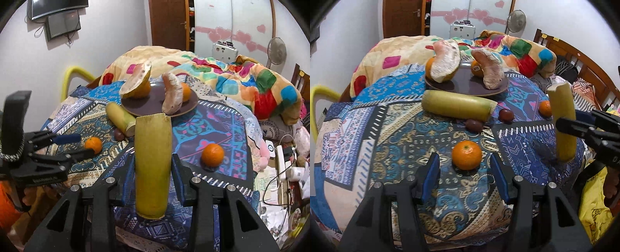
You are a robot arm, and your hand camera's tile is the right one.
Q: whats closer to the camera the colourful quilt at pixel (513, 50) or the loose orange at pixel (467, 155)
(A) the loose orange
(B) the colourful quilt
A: A
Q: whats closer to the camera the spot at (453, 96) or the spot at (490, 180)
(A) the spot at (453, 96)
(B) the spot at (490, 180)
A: B
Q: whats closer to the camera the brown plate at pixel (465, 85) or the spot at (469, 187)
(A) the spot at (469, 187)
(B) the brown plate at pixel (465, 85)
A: A
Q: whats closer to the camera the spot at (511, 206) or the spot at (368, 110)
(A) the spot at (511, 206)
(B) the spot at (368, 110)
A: A
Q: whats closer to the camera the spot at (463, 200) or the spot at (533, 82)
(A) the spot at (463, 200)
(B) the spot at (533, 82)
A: A
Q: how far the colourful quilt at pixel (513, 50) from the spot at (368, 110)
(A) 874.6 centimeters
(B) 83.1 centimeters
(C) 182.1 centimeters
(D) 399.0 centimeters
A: B
